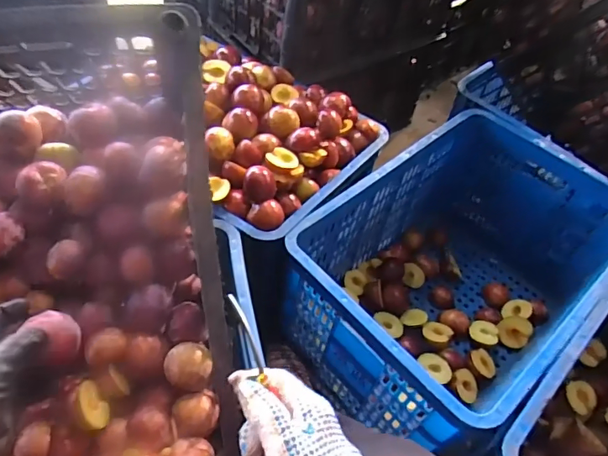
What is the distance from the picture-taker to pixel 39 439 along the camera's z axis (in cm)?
45.9

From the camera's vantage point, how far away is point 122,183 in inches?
22.08

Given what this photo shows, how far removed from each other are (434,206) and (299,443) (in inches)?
30.30

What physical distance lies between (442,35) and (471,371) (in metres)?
0.79

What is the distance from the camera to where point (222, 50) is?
3.042ft

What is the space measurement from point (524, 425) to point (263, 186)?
458 millimetres

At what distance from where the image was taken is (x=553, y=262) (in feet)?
3.36

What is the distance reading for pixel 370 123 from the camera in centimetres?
88.7

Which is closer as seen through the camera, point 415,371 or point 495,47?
point 415,371

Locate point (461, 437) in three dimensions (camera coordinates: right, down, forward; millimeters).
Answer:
(273, 369, 882)

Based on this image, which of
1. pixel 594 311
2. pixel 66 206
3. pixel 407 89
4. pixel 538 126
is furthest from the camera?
pixel 407 89

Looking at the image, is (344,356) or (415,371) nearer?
(415,371)

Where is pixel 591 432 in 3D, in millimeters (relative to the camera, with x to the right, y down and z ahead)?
(486, 348, 880)

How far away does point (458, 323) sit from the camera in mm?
1010

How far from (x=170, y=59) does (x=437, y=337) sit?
0.70 meters

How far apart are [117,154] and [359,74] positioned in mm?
674

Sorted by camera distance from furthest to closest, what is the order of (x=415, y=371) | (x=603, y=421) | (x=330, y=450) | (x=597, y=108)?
1. (x=597, y=108)
2. (x=603, y=421)
3. (x=415, y=371)
4. (x=330, y=450)

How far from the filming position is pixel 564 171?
937mm

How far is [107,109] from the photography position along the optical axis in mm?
592

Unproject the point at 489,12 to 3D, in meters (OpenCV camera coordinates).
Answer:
(0.381, -0.449, 1.043)

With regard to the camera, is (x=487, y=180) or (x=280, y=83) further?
(x=487, y=180)

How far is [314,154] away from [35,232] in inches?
16.82

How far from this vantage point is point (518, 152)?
3.262 feet
